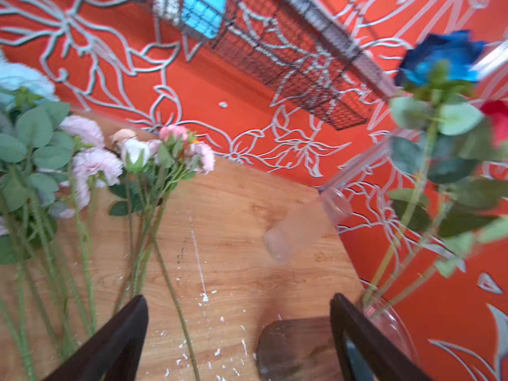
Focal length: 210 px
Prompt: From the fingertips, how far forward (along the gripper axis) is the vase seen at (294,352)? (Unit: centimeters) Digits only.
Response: 11.4

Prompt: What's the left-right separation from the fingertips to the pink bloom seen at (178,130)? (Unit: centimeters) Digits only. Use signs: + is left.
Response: +12.6

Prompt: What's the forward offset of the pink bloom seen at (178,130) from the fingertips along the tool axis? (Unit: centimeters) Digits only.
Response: 41.9

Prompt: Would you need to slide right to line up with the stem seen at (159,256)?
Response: No

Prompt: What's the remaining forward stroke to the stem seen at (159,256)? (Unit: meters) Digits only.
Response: 0.220

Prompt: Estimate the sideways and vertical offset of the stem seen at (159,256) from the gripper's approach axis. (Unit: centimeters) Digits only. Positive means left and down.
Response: [+13.3, +18.5]

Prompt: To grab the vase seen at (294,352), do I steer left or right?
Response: right

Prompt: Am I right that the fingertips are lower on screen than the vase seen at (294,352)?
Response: No

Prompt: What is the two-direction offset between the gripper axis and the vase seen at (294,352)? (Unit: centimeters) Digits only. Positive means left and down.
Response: [-8.6, +26.1]

